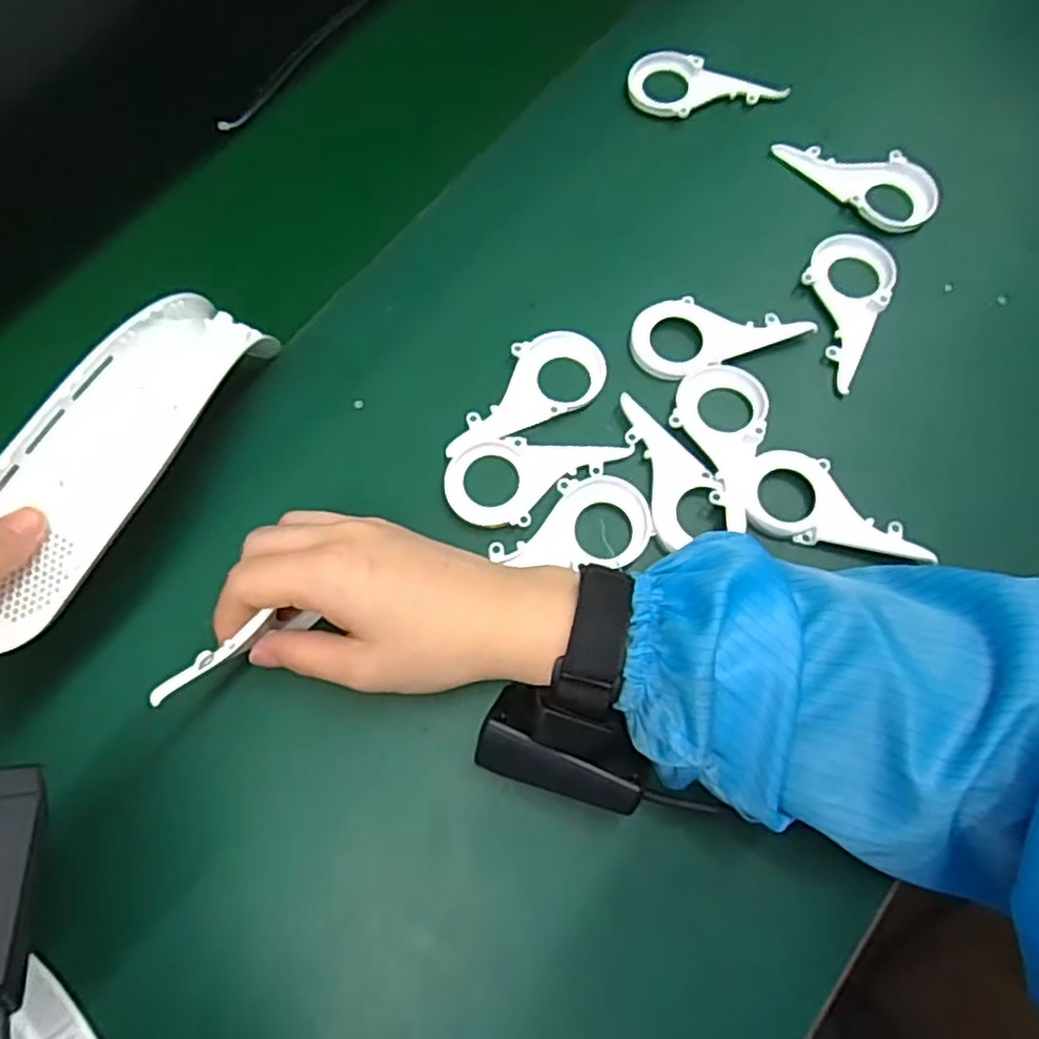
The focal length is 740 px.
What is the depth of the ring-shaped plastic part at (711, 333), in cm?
39.2
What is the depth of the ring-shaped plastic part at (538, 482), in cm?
37.0
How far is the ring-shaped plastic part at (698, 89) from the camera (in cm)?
45.4
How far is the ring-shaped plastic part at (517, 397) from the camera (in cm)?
38.4
